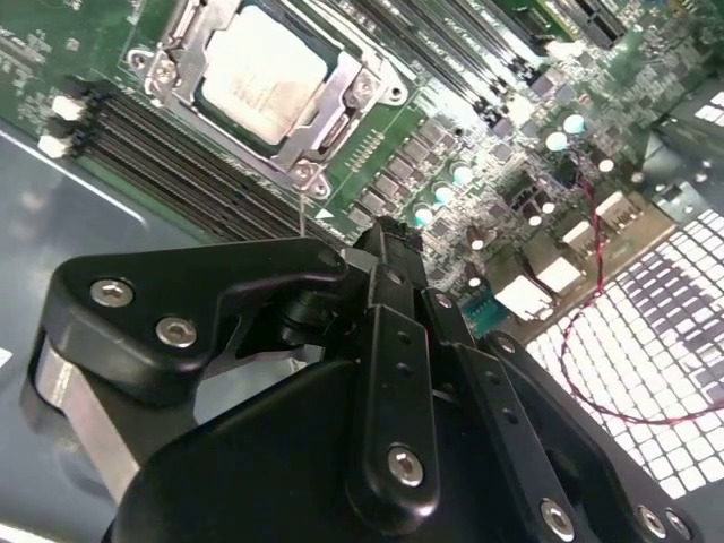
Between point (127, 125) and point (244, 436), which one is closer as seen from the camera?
point (244, 436)

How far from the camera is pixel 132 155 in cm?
20.8

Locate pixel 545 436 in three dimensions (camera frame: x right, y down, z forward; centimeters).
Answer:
(4.1, 3.6, 9.7)

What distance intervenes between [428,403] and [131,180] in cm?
19.6

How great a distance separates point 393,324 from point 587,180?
15.7cm

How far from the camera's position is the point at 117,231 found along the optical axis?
0.21 m

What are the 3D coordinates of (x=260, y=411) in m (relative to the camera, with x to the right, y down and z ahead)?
(-0.015, 0.022, 0.068)

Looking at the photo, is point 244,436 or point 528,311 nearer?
point 244,436

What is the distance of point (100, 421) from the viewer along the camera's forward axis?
65mm

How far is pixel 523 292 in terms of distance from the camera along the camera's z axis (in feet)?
0.68

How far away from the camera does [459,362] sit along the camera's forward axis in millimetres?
94

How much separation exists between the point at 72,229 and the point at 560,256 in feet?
0.72

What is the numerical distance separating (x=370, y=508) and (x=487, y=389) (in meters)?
0.04

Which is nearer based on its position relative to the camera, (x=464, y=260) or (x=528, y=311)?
(x=528, y=311)

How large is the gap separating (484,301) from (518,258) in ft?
0.11

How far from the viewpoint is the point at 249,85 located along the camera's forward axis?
0.601 feet

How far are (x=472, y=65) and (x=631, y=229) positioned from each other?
0.10 meters

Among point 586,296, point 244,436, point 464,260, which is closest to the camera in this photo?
point 244,436

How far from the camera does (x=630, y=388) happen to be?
0.16m

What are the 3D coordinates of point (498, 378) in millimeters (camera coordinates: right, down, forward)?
(28, 22, 92)

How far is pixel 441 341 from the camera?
10.5cm

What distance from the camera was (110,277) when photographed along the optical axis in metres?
0.07

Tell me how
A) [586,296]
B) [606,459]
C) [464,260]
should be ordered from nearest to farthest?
1. [606,459]
2. [586,296]
3. [464,260]
